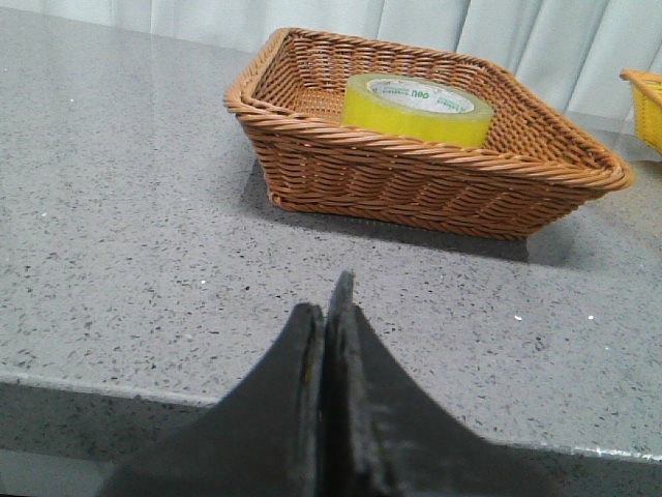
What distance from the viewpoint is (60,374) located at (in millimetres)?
182

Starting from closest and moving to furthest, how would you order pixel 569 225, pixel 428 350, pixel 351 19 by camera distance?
1. pixel 428 350
2. pixel 569 225
3. pixel 351 19

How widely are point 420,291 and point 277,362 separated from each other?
0.609ft

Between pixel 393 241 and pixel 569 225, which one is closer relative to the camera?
pixel 393 241

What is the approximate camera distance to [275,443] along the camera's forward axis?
6.3 centimetres

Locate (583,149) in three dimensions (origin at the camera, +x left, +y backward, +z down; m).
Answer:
(-0.167, -0.339, -0.050)

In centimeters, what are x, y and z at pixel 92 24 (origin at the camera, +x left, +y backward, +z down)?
(33.4, -71.5, -28.1)

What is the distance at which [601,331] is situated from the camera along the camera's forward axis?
10.36 inches

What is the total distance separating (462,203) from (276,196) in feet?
0.38

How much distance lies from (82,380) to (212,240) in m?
0.11

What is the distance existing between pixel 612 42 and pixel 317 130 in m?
0.65

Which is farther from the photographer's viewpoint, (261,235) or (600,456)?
(261,235)

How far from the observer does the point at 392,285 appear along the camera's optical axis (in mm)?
267

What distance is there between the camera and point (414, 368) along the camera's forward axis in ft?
0.70

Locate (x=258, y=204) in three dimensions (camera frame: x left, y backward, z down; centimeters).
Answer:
(4.7, -32.1, -1.3)

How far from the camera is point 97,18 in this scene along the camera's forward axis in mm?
718

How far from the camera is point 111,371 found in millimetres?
186

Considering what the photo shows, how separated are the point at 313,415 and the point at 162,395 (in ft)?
0.38

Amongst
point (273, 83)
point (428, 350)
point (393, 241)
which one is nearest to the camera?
point (428, 350)

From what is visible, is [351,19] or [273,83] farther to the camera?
[351,19]

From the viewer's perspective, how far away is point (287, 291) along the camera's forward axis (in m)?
0.25

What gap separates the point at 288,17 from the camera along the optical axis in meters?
0.72

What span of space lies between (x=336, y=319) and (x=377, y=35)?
681 mm
